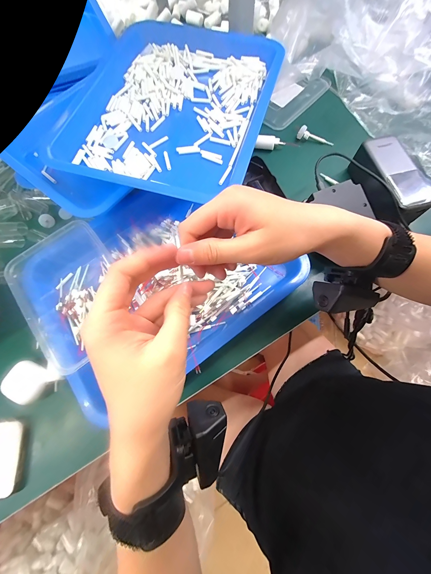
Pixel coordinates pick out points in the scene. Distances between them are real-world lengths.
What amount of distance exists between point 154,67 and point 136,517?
548mm

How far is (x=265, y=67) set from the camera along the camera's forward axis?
1.186ft

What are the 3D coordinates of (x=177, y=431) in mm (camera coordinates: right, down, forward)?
(-30, 117, 183)

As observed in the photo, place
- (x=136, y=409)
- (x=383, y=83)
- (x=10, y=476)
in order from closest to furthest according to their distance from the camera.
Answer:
(x=136, y=409), (x=10, y=476), (x=383, y=83)

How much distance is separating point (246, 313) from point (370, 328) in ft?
2.544

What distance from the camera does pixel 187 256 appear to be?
17.0cm

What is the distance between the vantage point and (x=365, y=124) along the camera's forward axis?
39.1cm

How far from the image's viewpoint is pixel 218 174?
0.305 metres

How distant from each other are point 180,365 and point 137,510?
86 mm

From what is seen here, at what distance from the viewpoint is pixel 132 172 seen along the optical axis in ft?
0.999

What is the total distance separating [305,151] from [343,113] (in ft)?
0.285

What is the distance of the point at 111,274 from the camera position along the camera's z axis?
0.144 metres

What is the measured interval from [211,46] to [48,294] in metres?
0.483

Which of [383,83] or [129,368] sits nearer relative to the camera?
[129,368]

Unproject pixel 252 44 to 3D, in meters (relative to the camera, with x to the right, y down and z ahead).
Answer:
(0.060, -0.393, 0.368)

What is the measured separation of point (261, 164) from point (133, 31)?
0.344 meters

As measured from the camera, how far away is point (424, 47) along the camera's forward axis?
0.365 metres

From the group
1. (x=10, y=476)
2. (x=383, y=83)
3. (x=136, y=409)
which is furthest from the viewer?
(x=383, y=83)

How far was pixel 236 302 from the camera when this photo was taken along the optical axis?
1.013 ft

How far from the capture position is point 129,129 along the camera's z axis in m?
0.330

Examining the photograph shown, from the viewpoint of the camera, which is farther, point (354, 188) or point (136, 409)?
point (354, 188)

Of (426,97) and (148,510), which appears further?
(426,97)

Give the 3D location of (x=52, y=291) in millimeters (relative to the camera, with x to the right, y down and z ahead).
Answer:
(-235, 6, 326)
